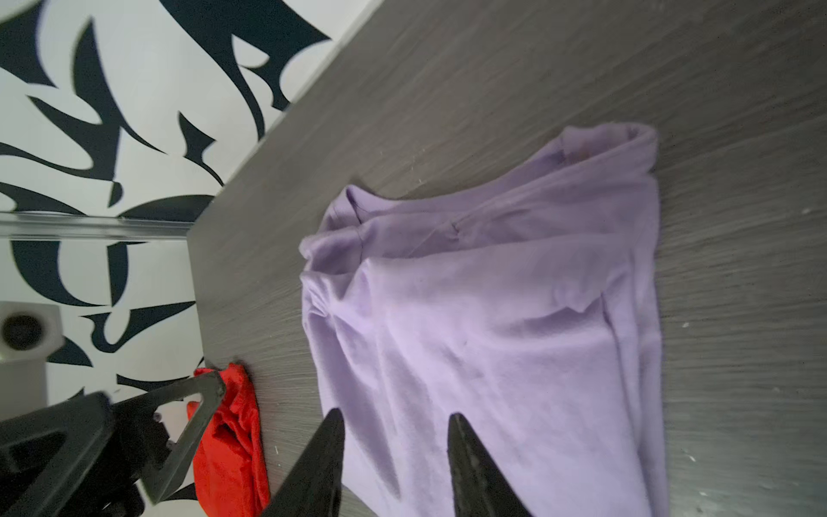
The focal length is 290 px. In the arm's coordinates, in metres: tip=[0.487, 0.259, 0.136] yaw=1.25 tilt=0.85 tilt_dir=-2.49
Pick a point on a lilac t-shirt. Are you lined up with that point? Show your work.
Lilac t-shirt: at (475, 341)
Going straight down, the gripper lands at: (493, 361)
Gap right in the picture ≈ -0.007 m
Gap up in the picture ≈ 0.009 m
Picture right, in the arm's axes = (cos(yaw), sin(yaw)) = (cos(1.25), sin(1.25)) = (0.315, 0.949)
Picture up, in the arm's axes = (-sin(yaw), cos(yaw)) = (-0.949, 0.315)
Move = gap right × picture right + gap up × picture up = -0.007 × (0.315, 0.949) + 0.009 × (-0.949, 0.315) = (-0.011, -0.004) m
Target = tip + move = (0.487, 0.259) + (-0.011, -0.004) = (0.476, 0.255) m
Distance to move = √((-0.011)² + (-0.004)²) = 0.012 m
Lined up (within 0.02 m)? 0.012 < 0.02, so yes
